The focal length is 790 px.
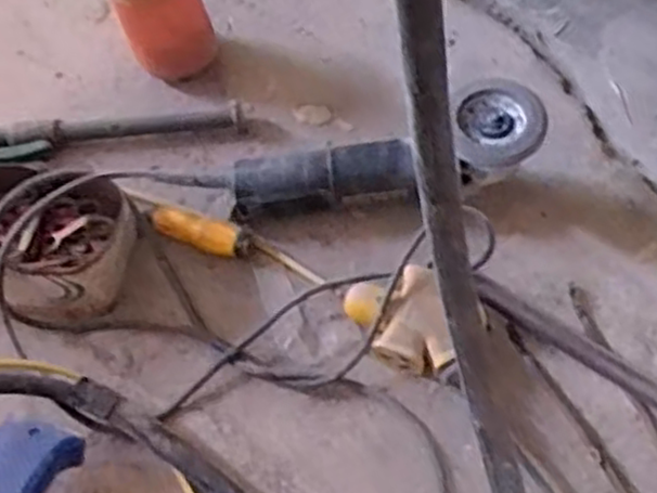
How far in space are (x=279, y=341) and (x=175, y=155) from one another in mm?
235

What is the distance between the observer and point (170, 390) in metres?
0.677

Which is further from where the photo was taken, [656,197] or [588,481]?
[656,197]

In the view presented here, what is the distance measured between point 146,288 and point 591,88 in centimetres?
50.1

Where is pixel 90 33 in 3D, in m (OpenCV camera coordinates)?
(-0.267, -0.242, 0.915)

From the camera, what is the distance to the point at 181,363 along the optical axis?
2.260ft

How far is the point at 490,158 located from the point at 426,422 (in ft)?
0.752

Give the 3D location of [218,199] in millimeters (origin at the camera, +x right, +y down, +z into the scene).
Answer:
(-106, -46, 782)

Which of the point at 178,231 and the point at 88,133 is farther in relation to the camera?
the point at 88,133

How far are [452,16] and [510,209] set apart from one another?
0.284m

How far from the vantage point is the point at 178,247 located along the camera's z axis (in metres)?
0.748

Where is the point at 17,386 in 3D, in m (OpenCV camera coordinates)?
(-0.233, 0.105, 0.631)

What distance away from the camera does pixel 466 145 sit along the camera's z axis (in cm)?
67.1

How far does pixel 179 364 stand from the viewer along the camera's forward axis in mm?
689

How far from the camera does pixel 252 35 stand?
904 mm

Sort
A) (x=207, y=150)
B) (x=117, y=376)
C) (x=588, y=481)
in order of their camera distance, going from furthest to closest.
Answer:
1. (x=207, y=150)
2. (x=117, y=376)
3. (x=588, y=481)

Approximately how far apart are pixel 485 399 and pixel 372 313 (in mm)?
229

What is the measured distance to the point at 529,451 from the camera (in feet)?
2.048

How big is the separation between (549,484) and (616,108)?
16.15 inches

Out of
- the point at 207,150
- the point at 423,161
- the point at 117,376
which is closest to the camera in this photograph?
the point at 423,161

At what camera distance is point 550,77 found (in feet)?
2.749

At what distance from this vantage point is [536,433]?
63.0 centimetres

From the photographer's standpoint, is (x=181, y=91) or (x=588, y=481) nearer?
(x=588, y=481)
